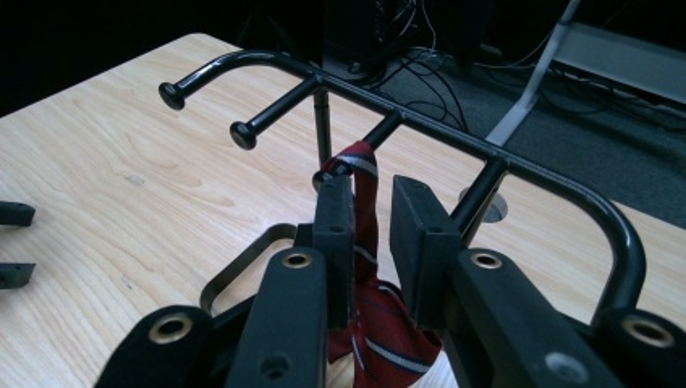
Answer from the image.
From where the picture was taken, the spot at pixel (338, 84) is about 16.1 centimeters away.
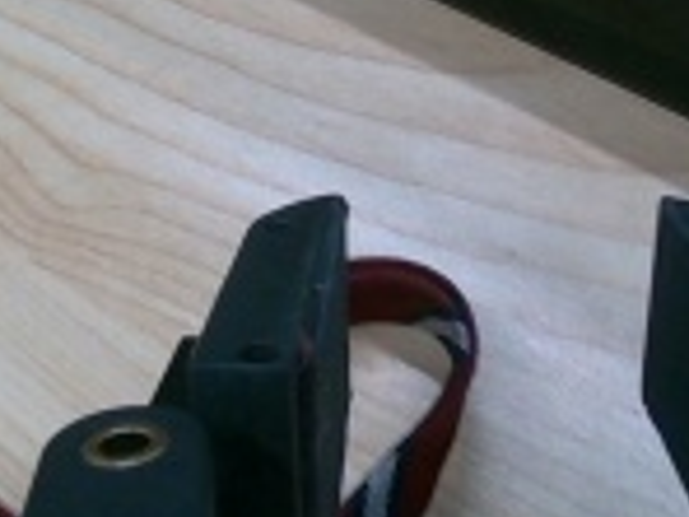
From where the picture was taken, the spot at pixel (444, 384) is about 15.2 centimeters away.
